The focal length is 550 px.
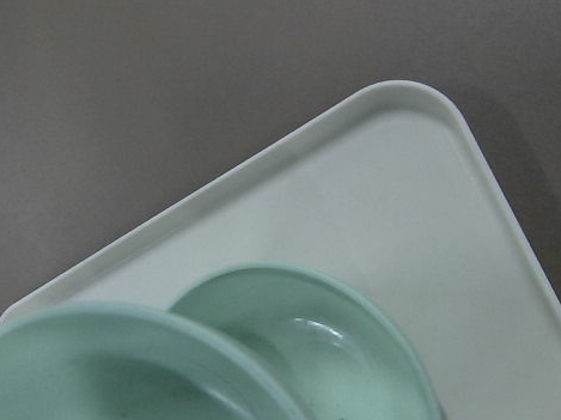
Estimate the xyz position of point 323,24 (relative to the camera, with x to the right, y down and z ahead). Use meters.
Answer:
(0.021, -0.091, 0.274)

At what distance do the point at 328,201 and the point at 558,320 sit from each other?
112 mm

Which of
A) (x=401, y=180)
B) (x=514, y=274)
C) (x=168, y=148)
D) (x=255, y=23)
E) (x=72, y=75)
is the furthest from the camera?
(x=72, y=75)

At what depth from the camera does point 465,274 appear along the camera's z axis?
0.234m

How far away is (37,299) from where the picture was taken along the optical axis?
1.111 ft

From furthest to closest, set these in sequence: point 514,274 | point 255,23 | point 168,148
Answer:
point 168,148
point 255,23
point 514,274

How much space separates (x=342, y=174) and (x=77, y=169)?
6.75 inches

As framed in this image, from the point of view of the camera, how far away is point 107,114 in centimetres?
33.2

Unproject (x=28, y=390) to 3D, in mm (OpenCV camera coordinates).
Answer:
(-93, 67, 204)

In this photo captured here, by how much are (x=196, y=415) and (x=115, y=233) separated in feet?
0.466

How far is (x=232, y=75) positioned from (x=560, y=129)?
0.529 ft

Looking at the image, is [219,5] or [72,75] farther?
[72,75]

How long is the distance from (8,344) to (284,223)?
130mm

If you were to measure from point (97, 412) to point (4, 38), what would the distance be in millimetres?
272

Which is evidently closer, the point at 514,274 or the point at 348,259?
the point at 514,274

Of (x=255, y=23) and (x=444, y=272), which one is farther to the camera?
(x=255, y=23)

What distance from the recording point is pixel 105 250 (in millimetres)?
317

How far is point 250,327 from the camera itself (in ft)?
0.836

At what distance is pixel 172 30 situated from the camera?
31.3cm

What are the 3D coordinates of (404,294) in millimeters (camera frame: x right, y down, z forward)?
(56, 38, 245)

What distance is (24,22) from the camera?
366 millimetres

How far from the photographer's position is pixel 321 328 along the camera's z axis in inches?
9.71

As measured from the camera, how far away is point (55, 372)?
20.6cm
